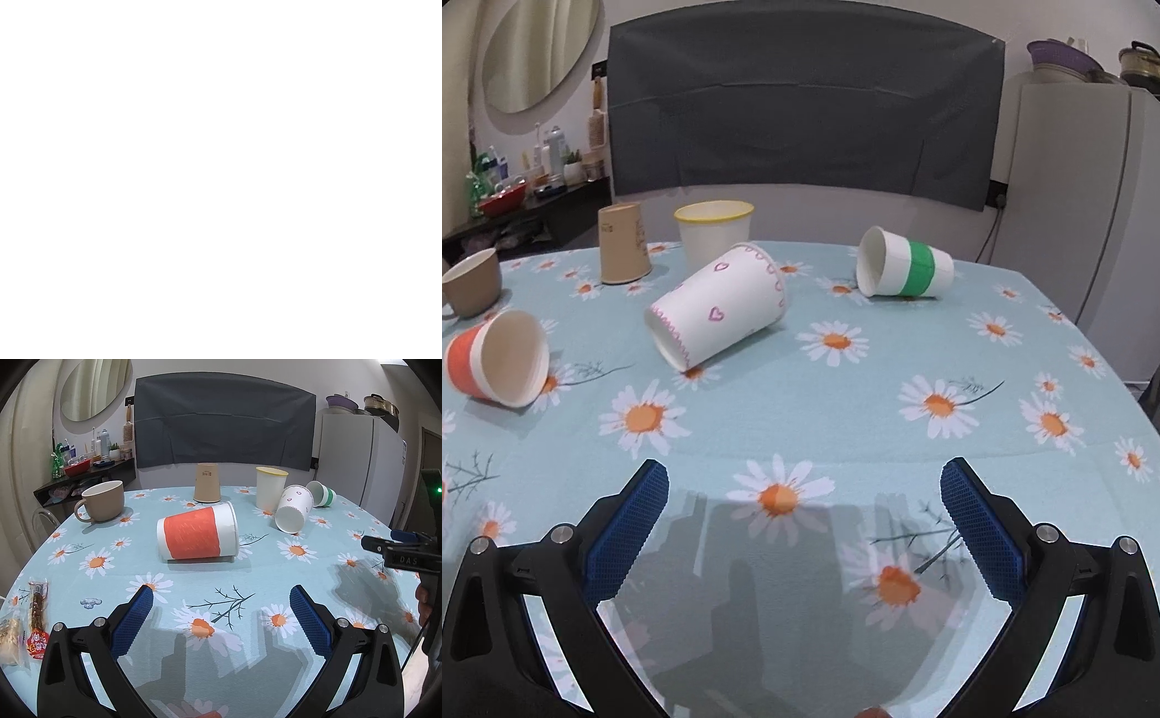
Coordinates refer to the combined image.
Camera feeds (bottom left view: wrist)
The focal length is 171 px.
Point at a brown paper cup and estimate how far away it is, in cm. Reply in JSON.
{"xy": [207, 483], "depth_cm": 37.3}
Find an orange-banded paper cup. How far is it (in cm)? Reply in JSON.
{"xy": [197, 533], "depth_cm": 18.5}
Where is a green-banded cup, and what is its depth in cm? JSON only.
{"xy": [322, 494], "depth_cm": 38.6}
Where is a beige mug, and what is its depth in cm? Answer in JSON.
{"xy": [103, 501], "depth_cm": 27.1}
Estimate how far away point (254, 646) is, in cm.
12.5
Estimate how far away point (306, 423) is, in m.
0.849
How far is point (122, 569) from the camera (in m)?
0.194
